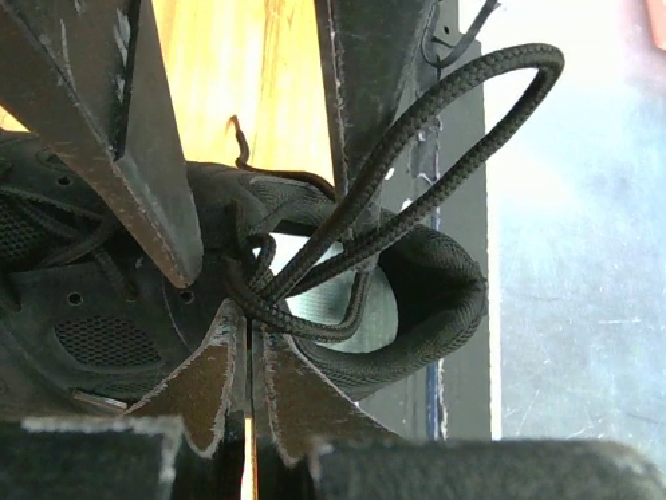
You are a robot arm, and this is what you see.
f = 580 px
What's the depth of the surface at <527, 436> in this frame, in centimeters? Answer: approx. 42.2 centimeters
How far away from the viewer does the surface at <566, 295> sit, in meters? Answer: approx. 0.478 meters
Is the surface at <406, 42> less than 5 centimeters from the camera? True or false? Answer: false
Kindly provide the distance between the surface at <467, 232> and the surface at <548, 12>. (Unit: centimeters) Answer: approx. 26.2 centimeters
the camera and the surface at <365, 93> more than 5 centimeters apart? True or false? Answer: true
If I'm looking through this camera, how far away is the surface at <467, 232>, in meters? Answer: approx. 0.404 meters
